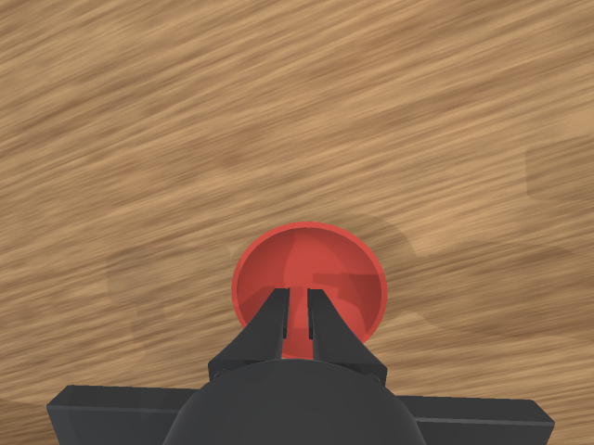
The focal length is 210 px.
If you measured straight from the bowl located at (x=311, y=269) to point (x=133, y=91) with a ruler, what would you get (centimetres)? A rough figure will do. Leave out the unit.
15

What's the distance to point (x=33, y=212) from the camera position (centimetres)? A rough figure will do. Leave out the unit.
14

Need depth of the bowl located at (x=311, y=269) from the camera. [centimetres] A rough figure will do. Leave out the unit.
13

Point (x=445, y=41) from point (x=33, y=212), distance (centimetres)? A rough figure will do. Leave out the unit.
27

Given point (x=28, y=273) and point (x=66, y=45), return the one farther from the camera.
point (x=28, y=273)

